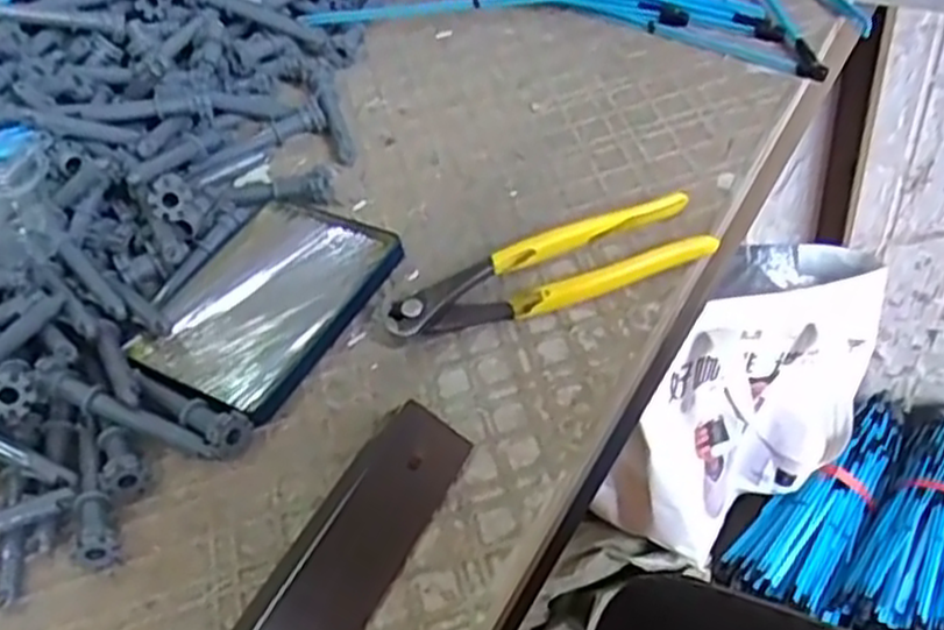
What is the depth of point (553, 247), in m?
0.438
